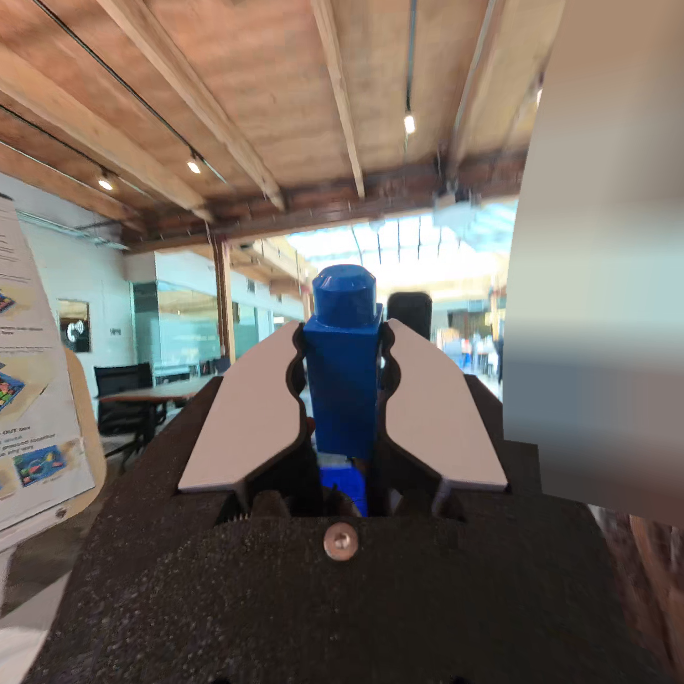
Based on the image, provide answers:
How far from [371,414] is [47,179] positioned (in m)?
5.346

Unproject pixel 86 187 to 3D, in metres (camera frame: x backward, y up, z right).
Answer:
(-3.941, 2.126, -3.510)

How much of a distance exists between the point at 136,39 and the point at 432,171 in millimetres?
3393

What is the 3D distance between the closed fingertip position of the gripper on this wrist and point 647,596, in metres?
0.352

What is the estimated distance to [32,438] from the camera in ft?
1.130

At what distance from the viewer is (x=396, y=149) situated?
3.628m

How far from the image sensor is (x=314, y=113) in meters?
2.982

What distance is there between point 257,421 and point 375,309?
0.232 ft

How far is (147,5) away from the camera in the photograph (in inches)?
77.86

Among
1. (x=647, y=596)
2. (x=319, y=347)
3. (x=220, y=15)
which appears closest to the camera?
(x=319, y=347)

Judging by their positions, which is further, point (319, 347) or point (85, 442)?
point (85, 442)

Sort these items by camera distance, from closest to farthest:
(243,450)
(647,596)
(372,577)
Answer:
1. (372,577)
2. (243,450)
3. (647,596)

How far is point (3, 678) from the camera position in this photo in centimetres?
30.6

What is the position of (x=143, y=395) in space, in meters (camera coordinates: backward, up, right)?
(-2.226, -0.413, -1.544)

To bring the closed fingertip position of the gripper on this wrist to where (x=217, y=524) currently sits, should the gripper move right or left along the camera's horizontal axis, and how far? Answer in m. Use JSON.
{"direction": "left", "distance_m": 0.025}

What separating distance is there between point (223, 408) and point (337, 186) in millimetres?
4786

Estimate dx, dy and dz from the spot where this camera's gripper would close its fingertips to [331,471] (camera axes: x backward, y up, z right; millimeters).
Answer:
(-185, -157, -13)

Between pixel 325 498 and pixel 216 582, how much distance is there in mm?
124

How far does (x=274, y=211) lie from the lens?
4.626 meters

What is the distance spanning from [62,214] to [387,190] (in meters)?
4.695

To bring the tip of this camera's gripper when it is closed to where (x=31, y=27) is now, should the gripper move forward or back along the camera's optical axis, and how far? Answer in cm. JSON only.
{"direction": "forward", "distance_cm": 192.1}

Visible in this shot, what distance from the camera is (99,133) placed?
2.854 metres

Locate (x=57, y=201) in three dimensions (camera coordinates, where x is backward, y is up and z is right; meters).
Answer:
(-4.069, 1.998, -4.034)

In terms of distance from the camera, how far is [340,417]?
13.7cm

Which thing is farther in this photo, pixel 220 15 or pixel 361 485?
pixel 220 15

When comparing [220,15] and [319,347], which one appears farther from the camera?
[220,15]

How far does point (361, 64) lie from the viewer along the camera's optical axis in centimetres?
249.9
